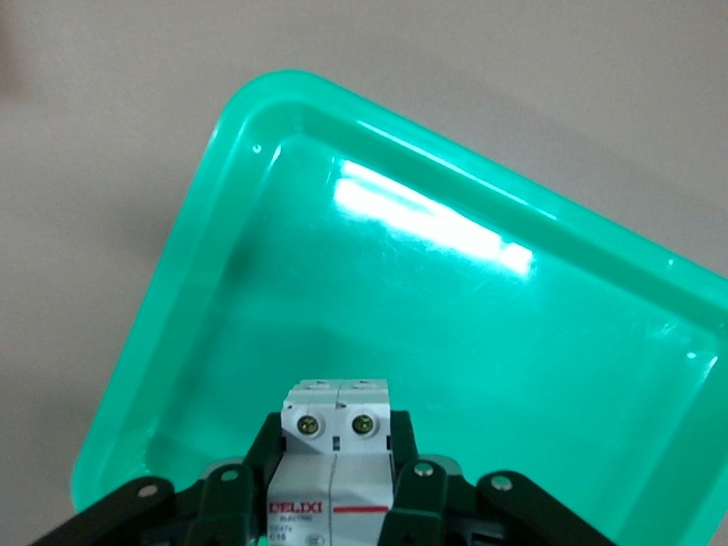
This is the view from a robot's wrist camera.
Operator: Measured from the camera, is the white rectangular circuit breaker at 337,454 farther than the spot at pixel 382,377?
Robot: No.
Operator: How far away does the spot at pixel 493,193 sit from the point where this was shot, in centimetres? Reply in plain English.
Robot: Looking through the camera, the spot at pixel 493,193 is about 21.8 centimetres away.
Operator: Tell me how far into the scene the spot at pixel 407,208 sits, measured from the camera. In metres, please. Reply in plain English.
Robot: The spot at pixel 407,208 appears at a camera distance of 0.241 metres.
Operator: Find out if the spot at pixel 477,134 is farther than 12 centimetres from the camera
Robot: Yes.
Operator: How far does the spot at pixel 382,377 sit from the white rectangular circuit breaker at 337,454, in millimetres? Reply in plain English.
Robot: The distance from the white rectangular circuit breaker at 337,454 to the spot at pixel 382,377 is 111 millimetres.
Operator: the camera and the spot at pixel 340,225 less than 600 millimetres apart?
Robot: Yes.
